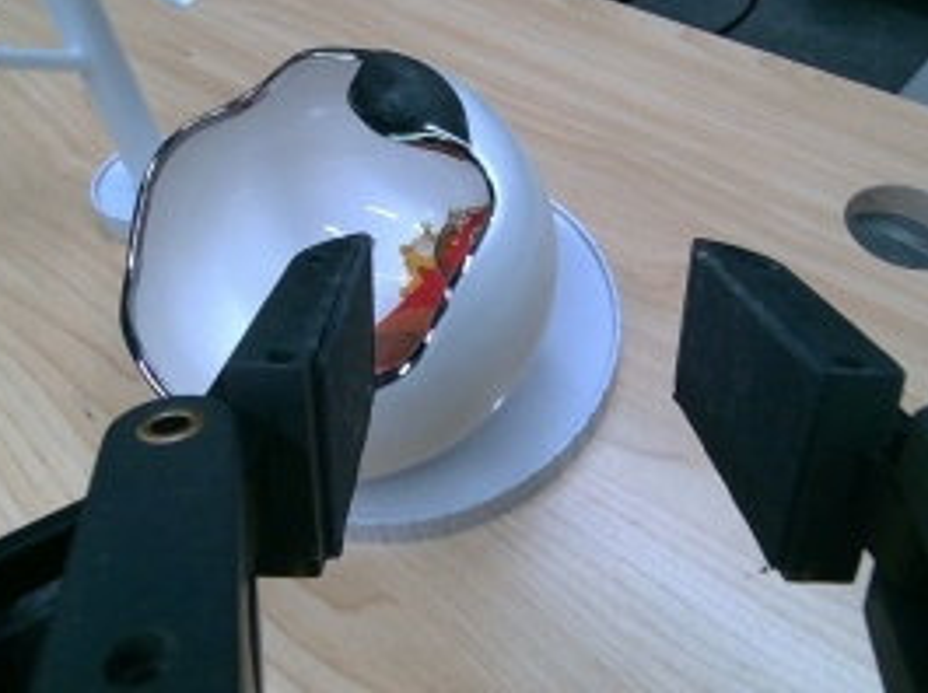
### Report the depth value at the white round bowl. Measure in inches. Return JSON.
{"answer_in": 10.4}

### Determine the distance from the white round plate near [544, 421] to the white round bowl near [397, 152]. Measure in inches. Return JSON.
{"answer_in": 4.1}

